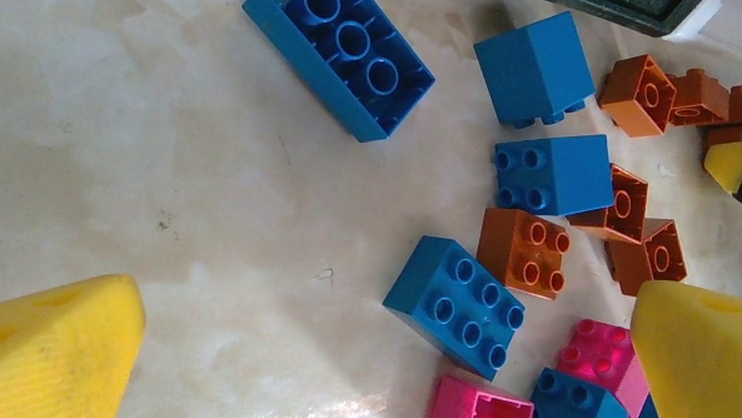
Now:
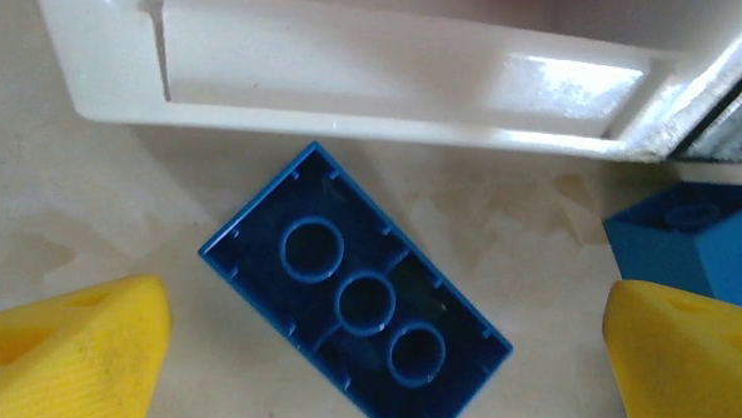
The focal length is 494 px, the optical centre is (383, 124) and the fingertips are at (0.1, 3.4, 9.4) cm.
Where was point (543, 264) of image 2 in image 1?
[441, 65]
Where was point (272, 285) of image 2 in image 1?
[298, 22]
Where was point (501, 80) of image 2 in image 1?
out of view
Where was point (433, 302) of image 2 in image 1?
[389, 49]
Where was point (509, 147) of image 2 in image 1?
out of view
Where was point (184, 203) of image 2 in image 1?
out of view
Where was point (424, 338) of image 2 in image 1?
[385, 69]
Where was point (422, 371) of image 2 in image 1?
[385, 86]
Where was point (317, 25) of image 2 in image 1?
out of view
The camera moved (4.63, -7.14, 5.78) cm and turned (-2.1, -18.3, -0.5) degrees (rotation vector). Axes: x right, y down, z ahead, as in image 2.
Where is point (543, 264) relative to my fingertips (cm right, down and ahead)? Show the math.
Same point in image 1: (441, 65)
Lens distortion: small
Corrected for the turn = (441, 65) rotated by (2.1, 18.3, 0.5) degrees = (615, 41)
Shift in y = 41 − 264 = -223 px
Pixels from centre = 41 − 124 = -83 px
Depth = (focal length × move down − pixels from centre × move ahead) / shift = (494 × (-7.14) − (-83) × 5.78) / (-223) = (-3527.16 − (-479.74)) / (-223) = -3047.42 / (-223) = 13.7 cm
Right of the camera = (x − centre x) × depth / focal length = (543 − 383) × 13.7 / 494 = 4.4 cm
Down from the camera = (y − centre y) × depth / focal length = (264 − 124) × 13.7 / 494 = 3.9 cm
From the fingertips = (right, down, depth) − fingertips = (4.4, 3.9, 13.7) − (0.1, 3.4, 9.4) = (4.3, 0.5, 4.3) cm
If I closed now, would that point be between the fingertips? no
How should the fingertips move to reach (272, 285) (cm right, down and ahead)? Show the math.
Same point in image 1: (298, 22)
Lens distortion: small
Corrected for the turn = (298, 22) rotated by (2.1, 18.3, 0.5) degrees = (458, 3)
Shift in y = 3 − 285 = -282 px
Pixels from centre = 3 − 124 = -121 px
Depth = (focal length × move down − pixels from centre × move ahead) / shift = (494 × (-7.14) − (-121) × 5.78) / (-282) = (-3527.16 − (-699.38)) / (-282) = -2827.78 / (-282) = 10.0 cm
Right of the camera = (x − centre x) × depth / focal length = (272 − 383) × 10.0 / 494 = -2.2 cm
Down from the camera = (y − centre y) × depth / focal length = (285 − 124) × 10.0 / 494 = 3.3 cm
From the fingertips = (right, down, depth) − fingertips = (-2.2, 3.3, 10.0) − (0.1, 3.4, 9.4) = (-2.3, -0.1, 0.6) cm
If I closed now, would that point be between the fingertips? maybe
